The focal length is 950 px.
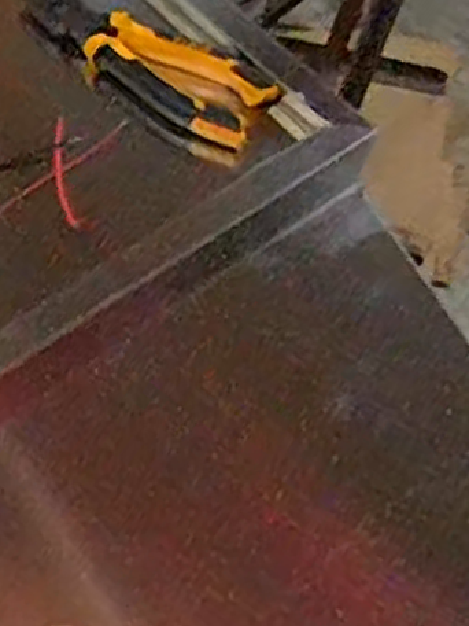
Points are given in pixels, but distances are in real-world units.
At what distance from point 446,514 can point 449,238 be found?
137.7cm

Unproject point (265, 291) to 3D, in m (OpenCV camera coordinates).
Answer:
(0.018, -0.014, 0.585)

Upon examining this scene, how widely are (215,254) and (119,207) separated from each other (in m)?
0.065

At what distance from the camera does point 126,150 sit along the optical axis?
0.561 meters

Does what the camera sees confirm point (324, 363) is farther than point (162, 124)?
Yes

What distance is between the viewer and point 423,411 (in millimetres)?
586

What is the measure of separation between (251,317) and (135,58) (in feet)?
0.569

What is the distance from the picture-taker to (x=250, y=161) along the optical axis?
529 millimetres

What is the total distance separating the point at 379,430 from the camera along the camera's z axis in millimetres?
599

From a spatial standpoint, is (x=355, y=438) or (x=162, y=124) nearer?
(x=162, y=124)

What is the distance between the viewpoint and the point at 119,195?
0.576 m

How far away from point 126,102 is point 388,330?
20.3 centimetres

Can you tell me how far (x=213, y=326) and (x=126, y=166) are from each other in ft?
0.378

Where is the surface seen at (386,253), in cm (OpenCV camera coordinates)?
(8.7, -3.6, 56.8)

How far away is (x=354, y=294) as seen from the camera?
57.7cm

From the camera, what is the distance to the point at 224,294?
594 mm

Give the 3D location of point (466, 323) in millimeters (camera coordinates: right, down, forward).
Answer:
(440, 12, 1918)

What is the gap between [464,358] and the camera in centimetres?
57.9

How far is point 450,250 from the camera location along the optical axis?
6.323 ft

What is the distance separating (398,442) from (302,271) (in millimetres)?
116

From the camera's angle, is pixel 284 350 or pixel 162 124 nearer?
pixel 162 124
